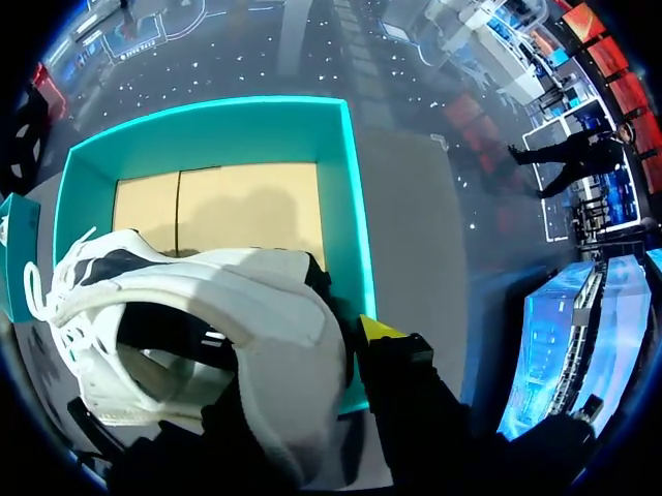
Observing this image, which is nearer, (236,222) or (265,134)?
(265,134)

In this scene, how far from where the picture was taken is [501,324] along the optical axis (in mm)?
401

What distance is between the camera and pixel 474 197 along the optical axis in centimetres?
41.1

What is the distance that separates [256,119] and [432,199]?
0.322 metres

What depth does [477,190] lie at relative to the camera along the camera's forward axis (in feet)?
1.374

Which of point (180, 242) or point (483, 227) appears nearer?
point (180, 242)

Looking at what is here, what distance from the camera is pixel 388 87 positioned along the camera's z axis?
15.50 inches

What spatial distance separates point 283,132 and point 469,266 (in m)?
0.403

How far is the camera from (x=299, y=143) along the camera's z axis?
25.3 cm

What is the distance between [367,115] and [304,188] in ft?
0.659

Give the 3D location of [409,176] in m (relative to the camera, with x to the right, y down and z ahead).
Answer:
(0.130, -0.111, 0.366)

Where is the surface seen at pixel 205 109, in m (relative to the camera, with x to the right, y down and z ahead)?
(-0.126, -0.125, 0.156)

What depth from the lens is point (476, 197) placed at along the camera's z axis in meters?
0.414

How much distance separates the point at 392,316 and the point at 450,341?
0.153 m

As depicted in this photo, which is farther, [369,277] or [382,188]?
[382,188]

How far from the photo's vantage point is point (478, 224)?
1.327 feet

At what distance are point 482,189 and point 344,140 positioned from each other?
41.3cm

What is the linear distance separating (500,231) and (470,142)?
0.237m

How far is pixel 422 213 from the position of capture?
36.2cm

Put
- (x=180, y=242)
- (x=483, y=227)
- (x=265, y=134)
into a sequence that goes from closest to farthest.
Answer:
(x=265, y=134)
(x=180, y=242)
(x=483, y=227)

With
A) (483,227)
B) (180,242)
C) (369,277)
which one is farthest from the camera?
(483,227)

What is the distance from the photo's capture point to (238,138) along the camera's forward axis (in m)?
0.221

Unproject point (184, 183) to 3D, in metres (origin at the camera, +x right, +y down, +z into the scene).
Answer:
(-0.223, -0.081, 0.260)
